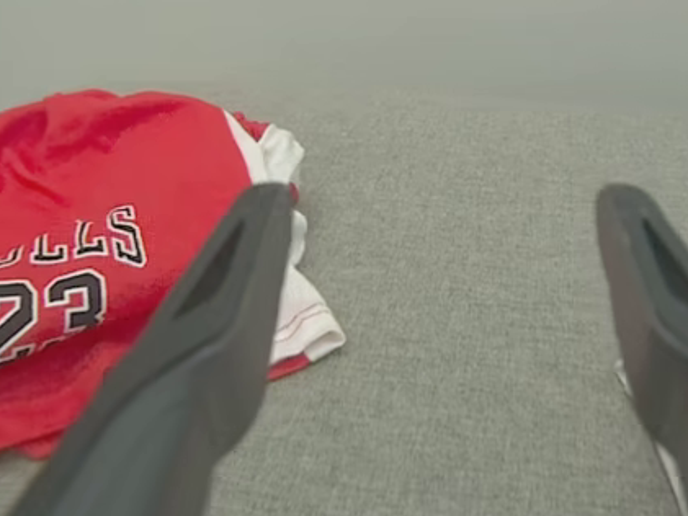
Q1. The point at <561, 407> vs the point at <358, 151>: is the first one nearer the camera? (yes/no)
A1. yes

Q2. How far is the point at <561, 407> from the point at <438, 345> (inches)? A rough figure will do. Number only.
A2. 2

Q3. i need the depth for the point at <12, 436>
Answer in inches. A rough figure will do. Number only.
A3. 10

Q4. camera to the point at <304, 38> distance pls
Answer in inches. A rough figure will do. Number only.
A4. 30

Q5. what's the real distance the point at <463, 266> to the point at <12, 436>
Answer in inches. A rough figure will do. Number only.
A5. 6

